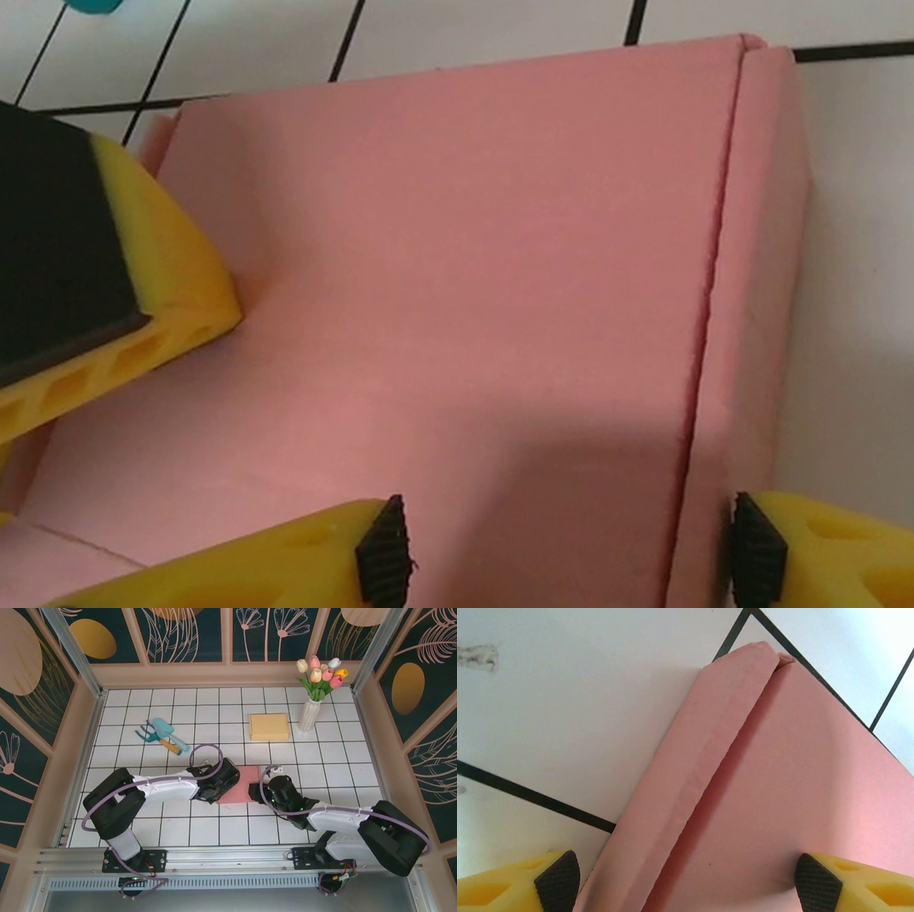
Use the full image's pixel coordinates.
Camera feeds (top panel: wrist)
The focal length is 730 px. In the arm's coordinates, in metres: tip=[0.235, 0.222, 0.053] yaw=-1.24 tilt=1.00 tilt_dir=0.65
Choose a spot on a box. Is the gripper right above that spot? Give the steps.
Box: at (462, 279)
Going straight down, the gripper lands at: (583, 538)
Offset right in the image ~ -0.020 m
Offset up in the image ~ 0.042 m
Image right, in the arm's axes = (cos(yaw), sin(yaw)) = (cos(-1.24), sin(-1.24)) = (0.325, -0.946)
Image up, in the arm's axes = (-sin(yaw), cos(yaw)) = (0.946, 0.325)
Move = offset right * image right + offset up * image up = -0.020 * (0.325, -0.946) + 0.042 * (0.946, 0.325) = (0.033, 0.033) m
Target = tip + move = (0.235, 0.222) + (0.033, 0.033) = (0.268, 0.255) m
Length of the move = sqrt(0.033**2 + 0.033**2) = 0.047 m
Lined up (within 0.02 m)? 0.047 >= 0.02, so no
